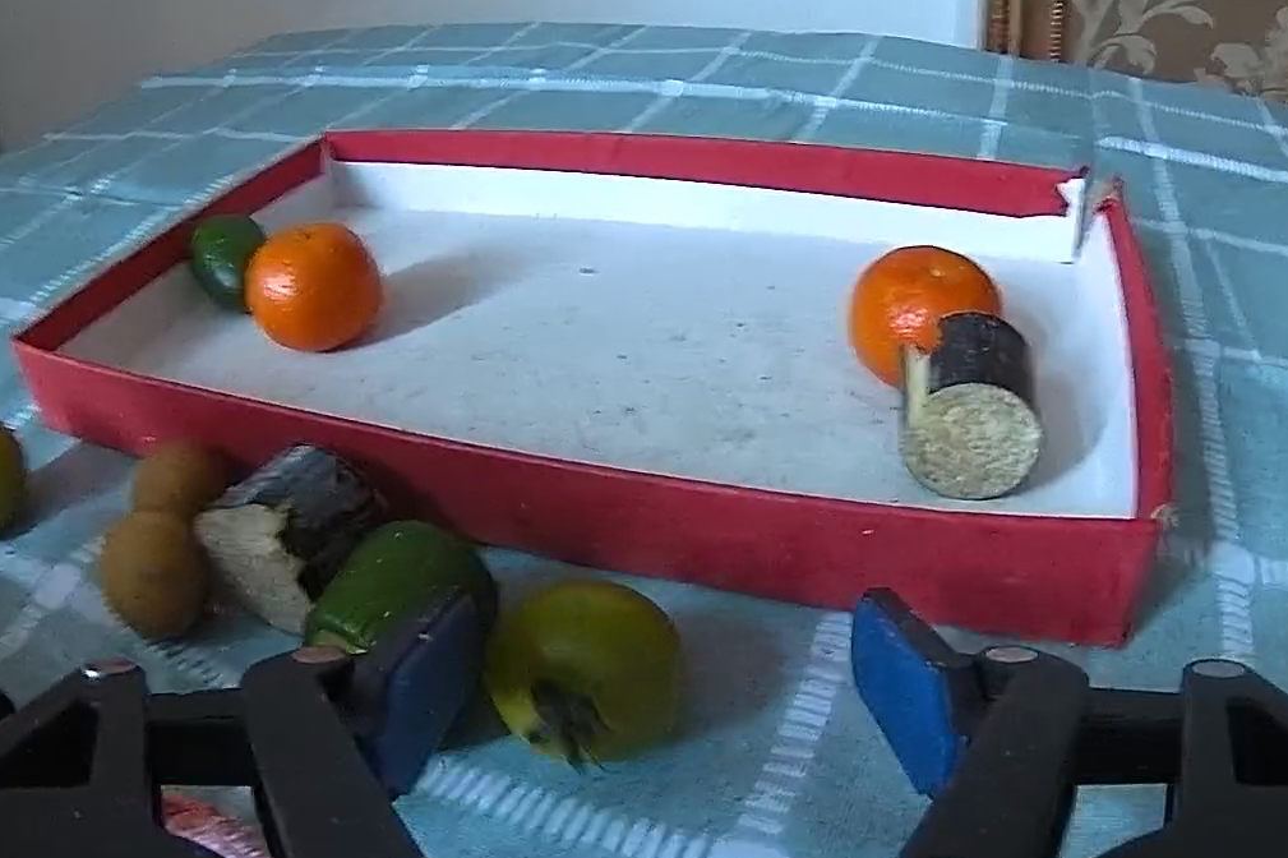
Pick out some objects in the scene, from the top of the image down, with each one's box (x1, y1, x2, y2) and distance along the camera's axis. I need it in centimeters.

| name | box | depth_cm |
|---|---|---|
| red and white box | [15, 130, 1172, 645] | 28.6 |
| green round fruit | [188, 214, 266, 313] | 31.0 |
| orange fruit | [244, 223, 384, 351] | 27.8 |
| orange fruit | [848, 245, 1002, 387] | 24.9 |
| sugarcane piece | [900, 313, 1043, 500] | 21.2 |
| brown kiwi fruit | [129, 442, 231, 521] | 21.3 |
| sugarcane piece | [194, 446, 386, 635] | 17.9 |
| brown kiwi fruit | [97, 511, 209, 640] | 18.3 |
| green round fruit | [303, 521, 498, 652] | 17.3 |
| green round fruit | [484, 580, 682, 766] | 15.5 |

